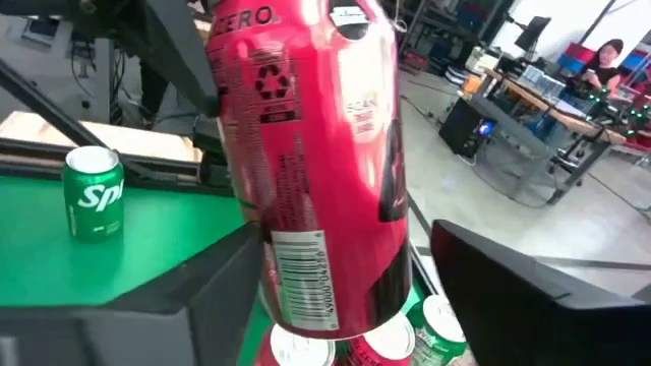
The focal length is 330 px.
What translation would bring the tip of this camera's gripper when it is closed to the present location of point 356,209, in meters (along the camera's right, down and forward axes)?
(0.000, -0.010, -0.009)

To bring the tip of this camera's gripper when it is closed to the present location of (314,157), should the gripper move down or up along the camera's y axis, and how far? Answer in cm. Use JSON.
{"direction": "up", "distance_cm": 2.5}

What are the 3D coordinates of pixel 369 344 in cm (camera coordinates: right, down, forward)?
(4.1, 14.2, 28.7)

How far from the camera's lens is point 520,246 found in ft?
8.03

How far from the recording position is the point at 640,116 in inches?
112.05

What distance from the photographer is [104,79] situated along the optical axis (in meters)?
1.39

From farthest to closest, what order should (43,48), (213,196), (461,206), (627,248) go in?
(627,248)
(461,206)
(43,48)
(213,196)

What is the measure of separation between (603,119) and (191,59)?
12.085 feet

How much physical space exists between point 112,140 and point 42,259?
0.27 metres

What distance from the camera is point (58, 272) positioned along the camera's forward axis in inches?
15.92

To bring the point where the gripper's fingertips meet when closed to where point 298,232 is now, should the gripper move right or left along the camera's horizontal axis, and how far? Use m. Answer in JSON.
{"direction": "left", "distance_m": 0.018}

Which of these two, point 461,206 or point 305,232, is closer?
point 305,232

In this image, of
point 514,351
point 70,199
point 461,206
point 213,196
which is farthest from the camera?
point 461,206

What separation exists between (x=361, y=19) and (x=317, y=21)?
0.043 ft

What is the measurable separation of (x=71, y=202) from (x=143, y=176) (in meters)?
0.15

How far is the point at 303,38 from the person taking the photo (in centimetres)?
8.6

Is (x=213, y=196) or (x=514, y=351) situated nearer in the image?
(x=514, y=351)

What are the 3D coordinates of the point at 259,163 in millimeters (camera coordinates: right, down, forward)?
(-18, -5, 97)

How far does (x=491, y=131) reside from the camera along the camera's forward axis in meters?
3.38

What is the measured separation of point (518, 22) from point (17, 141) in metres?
4.64

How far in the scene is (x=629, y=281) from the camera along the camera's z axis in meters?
2.51

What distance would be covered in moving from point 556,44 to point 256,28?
4697 mm

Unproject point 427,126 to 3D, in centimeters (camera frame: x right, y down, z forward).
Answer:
(123.2, -63.8, 387.8)

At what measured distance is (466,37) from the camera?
4.63 m

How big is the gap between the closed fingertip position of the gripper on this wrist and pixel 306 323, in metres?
0.03

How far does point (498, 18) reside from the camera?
4.18m
